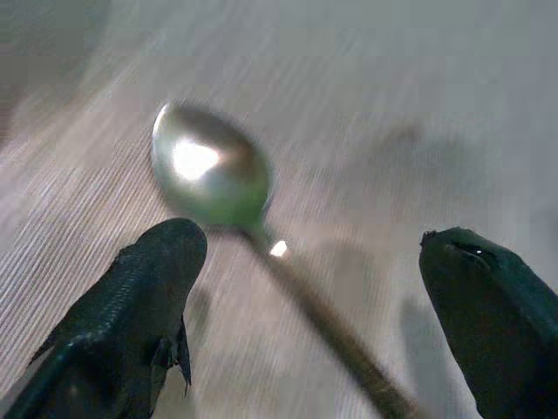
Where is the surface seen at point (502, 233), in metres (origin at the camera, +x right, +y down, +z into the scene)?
(0.090, 0.009, 0.145)

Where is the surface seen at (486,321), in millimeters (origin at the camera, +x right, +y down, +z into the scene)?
(43, 23, 74)

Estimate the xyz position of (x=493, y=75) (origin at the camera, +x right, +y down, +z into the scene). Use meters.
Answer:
(0.111, -0.072, 0.186)

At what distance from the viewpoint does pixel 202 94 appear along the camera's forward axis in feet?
0.577

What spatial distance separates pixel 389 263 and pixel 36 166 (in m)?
0.156

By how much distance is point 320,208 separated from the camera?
147mm

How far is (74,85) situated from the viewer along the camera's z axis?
181 mm

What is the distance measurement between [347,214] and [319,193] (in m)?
0.015

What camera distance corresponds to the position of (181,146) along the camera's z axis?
0.510ft

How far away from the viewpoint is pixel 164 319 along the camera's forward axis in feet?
0.241

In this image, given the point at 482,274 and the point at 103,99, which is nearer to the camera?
the point at 482,274

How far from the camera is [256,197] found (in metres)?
0.147

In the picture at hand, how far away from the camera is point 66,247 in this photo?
0.444 feet

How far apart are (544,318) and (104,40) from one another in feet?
0.759

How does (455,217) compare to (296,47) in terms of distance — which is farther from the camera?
(296,47)

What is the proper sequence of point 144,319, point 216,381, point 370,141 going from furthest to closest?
point 370,141 → point 216,381 → point 144,319

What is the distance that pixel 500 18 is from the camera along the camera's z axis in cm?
20.7

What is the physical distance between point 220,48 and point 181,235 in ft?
0.470

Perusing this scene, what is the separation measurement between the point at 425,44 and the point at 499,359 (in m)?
0.179

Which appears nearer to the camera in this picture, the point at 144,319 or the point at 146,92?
the point at 144,319

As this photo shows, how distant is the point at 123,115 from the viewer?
0.169 meters

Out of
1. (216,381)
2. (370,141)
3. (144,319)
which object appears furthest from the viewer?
(370,141)
